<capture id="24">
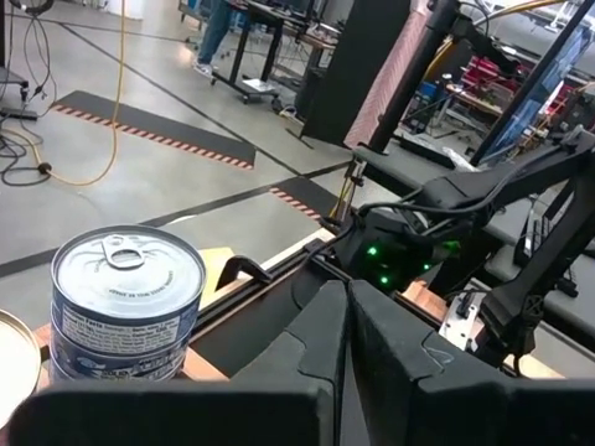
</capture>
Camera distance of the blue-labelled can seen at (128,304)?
~0.22 metres
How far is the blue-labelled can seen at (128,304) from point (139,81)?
~4.24 metres
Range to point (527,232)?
~1.00 metres
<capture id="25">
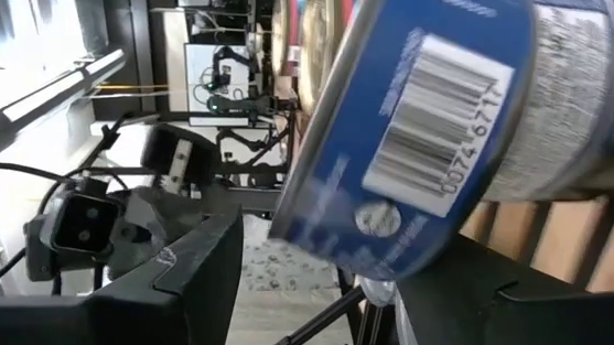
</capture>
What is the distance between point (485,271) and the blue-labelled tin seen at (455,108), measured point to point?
~0.03 metres
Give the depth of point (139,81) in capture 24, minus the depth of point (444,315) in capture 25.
3.87 metres
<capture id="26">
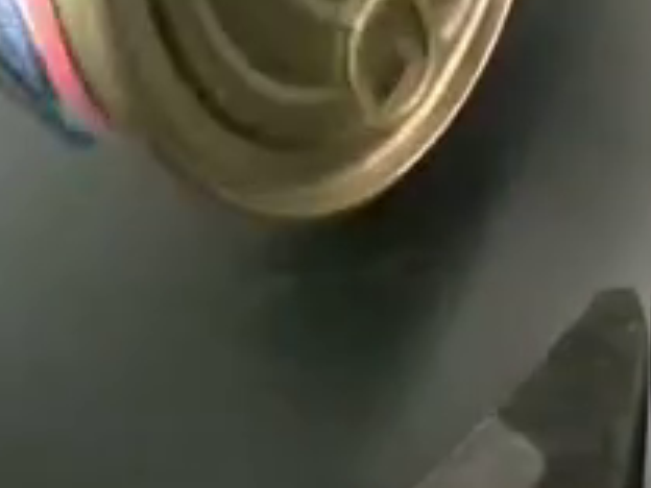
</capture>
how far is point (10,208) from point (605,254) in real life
~0.11 metres
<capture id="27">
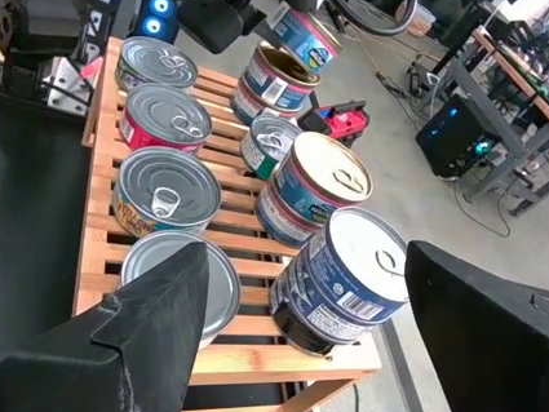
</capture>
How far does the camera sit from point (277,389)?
~0.50 metres
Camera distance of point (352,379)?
~0.38 metres
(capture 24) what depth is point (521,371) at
~0.71 metres
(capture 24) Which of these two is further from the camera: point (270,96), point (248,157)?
point (270,96)
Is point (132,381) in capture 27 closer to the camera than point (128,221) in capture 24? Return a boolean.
true
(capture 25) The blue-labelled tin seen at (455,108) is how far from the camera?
~0.07 metres
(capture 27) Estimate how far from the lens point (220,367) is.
~0.31 metres
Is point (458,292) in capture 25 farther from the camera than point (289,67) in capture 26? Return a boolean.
false
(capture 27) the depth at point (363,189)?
~0.39 metres
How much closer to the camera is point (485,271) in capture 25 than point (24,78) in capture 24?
2.93 metres
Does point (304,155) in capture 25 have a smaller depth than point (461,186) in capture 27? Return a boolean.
true
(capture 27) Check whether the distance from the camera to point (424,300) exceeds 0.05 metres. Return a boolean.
true
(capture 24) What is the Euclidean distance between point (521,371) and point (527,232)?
~0.42 metres
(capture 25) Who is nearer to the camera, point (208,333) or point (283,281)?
point (208,333)
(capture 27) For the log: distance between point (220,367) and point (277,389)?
~0.22 metres
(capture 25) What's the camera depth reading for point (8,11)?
~2.53 metres
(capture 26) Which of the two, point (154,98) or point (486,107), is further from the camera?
point (486,107)
